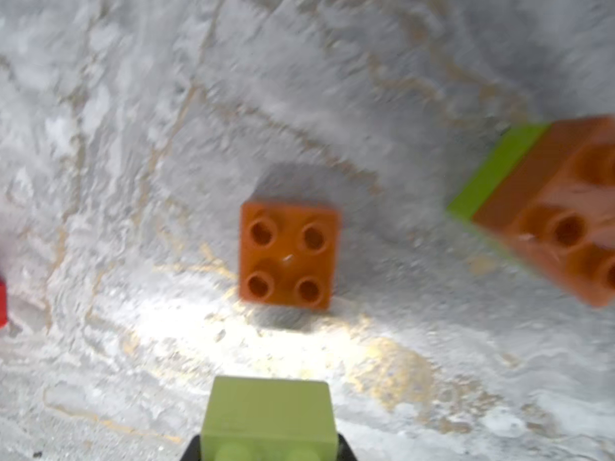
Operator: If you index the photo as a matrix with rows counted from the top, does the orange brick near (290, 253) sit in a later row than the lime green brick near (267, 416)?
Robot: no
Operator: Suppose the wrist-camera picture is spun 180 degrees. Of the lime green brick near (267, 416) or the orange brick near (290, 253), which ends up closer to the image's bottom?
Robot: the orange brick
